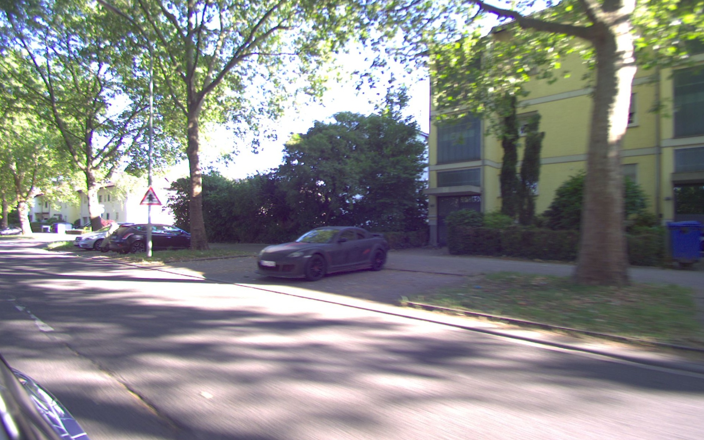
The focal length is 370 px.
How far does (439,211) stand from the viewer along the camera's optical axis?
19153 mm

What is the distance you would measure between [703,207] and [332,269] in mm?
15571

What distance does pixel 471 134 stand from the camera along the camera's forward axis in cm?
1812

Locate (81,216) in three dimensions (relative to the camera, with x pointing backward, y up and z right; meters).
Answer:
(-61.17, 0.54, -44.79)

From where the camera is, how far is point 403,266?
11.8m

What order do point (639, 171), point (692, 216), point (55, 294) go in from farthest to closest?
point (639, 171) → point (692, 216) → point (55, 294)

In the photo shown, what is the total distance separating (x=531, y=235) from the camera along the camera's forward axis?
42.1 feet

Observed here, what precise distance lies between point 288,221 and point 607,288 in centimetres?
1691

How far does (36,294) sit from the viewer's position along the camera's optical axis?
7.70 metres

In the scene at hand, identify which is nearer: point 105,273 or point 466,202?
point 105,273

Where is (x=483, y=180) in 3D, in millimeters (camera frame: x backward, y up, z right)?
(-17436, 1803, 6106)

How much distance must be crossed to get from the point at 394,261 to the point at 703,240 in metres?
8.55

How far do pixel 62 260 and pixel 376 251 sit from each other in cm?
1366

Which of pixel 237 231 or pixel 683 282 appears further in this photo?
pixel 237 231

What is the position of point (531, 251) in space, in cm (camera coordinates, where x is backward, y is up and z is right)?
(-1282, -102, 608)

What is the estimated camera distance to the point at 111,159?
91.7ft

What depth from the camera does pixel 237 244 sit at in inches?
967

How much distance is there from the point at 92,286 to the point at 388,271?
7634mm

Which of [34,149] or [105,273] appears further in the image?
[34,149]

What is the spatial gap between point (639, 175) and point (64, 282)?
775 inches

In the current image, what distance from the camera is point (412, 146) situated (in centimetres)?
2061

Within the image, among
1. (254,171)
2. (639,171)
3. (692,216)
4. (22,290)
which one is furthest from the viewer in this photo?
(254,171)

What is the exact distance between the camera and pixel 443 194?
18.0 m
